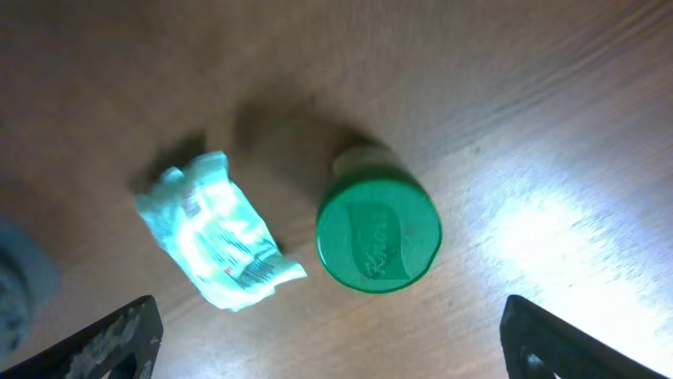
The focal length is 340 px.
What is the depth value of the spot at (430, 187)? (Unit: mm)

254 millimetres.

Find the distance between the spot at (430, 187) and the spot at (233, 341). (Unit: mm)

Around 218 millimetres, point to point.

Please determine how far apart the spot at (282, 152) and the spot at (487, 208) are. (Unit: mm)

Around 160 millimetres.

Tell me: the spot at (126, 43) or the spot at (233, 341), which is nearer the camera?

the spot at (126, 43)

Give me the depth of the spot at (342, 116). (Unit: mm)

I'd say 238 millimetres.

What's the distance to the spot at (40, 274) from the camera position? (Unit: mm)

267 millimetres.

Is the gap between the camera and the spot at (487, 208) smaller than 300 millimetres? Reply YES or NO.

YES

